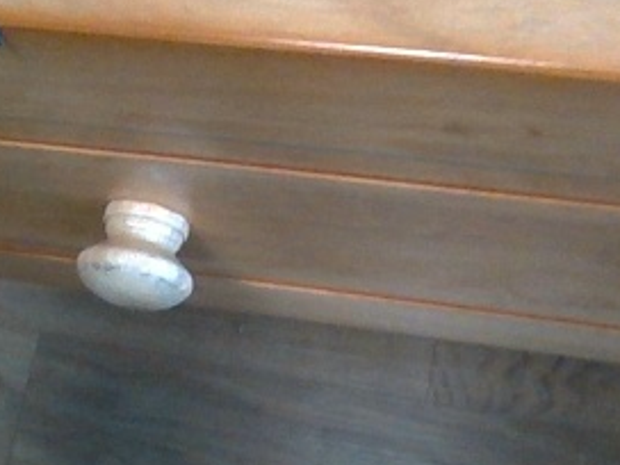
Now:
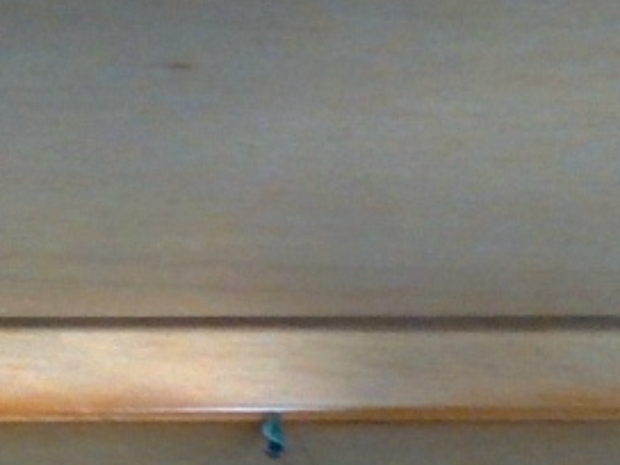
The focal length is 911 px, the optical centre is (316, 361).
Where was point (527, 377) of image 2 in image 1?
out of view
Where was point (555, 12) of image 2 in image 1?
out of view
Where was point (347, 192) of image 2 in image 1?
out of view
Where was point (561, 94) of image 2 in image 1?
out of view
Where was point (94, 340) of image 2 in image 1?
out of view
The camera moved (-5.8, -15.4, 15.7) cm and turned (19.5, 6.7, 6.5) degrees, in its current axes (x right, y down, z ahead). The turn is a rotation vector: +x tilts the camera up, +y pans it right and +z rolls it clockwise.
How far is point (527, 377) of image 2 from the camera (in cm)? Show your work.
In image 1: out of view, so can't triangulate
Estimated depth ≈ 7.1 cm
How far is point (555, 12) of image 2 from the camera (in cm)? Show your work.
In image 1: out of view, so can't triangulate
Estimated depth ≈ 5.3 cm
